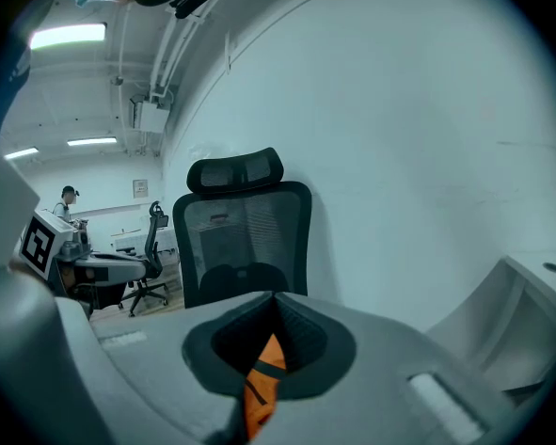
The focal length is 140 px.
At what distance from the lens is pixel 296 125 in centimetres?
53.6

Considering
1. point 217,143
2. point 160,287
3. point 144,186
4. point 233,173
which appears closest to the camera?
point 233,173

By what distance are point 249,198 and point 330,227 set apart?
0.320 m

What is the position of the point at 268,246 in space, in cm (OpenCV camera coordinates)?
(-3.2, 8.4, 48.3)

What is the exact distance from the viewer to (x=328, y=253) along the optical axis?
529 millimetres

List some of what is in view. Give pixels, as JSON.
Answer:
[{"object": "bag", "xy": [262, 375]}]

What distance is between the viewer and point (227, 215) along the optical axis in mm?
513

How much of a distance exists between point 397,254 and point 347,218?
0.201 metres

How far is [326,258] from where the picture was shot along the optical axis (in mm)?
536

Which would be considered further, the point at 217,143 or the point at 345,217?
the point at 217,143

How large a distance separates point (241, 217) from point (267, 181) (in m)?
0.164

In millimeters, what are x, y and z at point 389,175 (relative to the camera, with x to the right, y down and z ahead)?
(339, -142, 358)

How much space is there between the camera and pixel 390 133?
328mm

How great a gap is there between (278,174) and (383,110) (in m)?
0.416

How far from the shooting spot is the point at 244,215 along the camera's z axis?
1.680 feet

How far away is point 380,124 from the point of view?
1.119 ft

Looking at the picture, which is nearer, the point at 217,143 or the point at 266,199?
the point at 266,199

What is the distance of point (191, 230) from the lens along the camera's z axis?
0.500m
